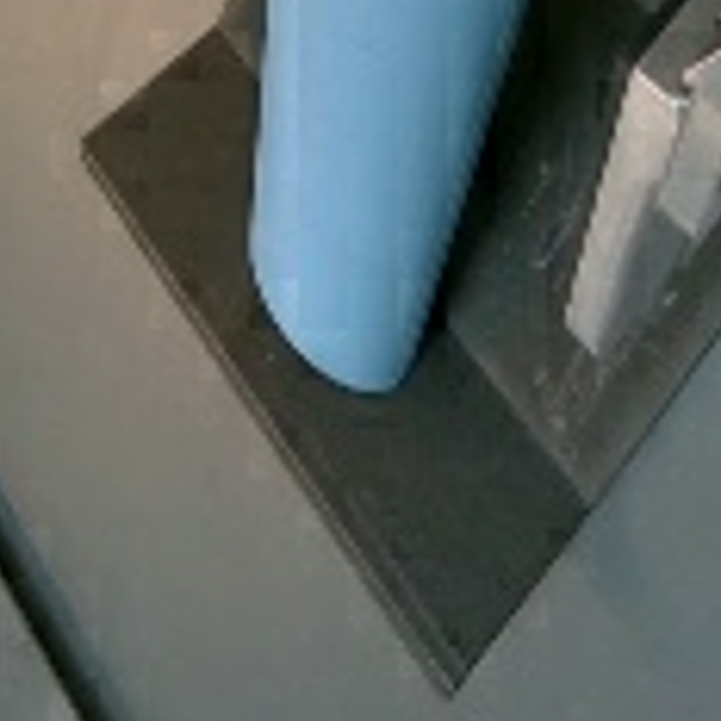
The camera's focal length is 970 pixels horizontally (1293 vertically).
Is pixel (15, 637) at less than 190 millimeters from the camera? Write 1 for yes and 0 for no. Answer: 0
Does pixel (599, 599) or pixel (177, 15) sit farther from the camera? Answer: Depth comparison of pixel (599, 599) and pixel (177, 15): the farther is pixel (177, 15).
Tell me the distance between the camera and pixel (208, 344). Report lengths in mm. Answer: The camera sees pixel (208, 344) at a depth of 208 millimeters.
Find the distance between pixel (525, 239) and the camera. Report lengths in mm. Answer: The camera is separated from pixel (525, 239) by 198 millimeters.
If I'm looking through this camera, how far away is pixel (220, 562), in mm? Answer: From the viewpoint of this photo, pixel (220, 562) is 262 millimeters away.
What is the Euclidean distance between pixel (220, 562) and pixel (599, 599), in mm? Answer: Measured in 3D, the distance from pixel (220, 562) to pixel (599, 599) is 102 millimeters.
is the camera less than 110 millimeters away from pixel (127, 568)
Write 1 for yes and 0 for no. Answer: 0
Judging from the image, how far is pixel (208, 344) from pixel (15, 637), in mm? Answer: The real-world distance between pixel (208, 344) and pixel (15, 637) is approximately 127 millimeters.
